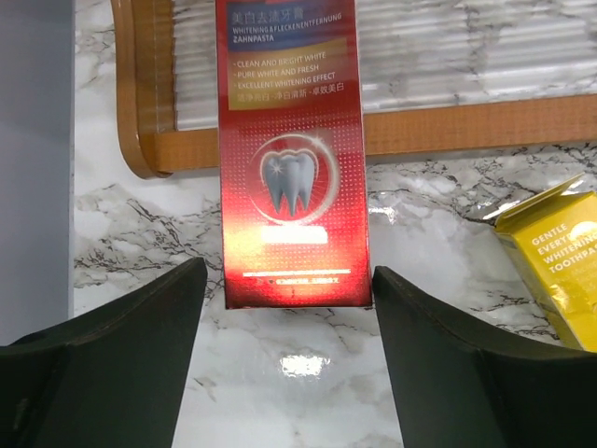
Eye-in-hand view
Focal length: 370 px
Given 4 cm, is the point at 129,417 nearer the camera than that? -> no
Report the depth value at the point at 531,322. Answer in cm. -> 18.2 cm
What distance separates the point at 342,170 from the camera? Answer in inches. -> 5.3 in
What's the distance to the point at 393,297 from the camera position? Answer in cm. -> 11.7 cm
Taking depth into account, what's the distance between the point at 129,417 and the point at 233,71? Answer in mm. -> 121 mm
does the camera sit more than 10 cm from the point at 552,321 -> yes
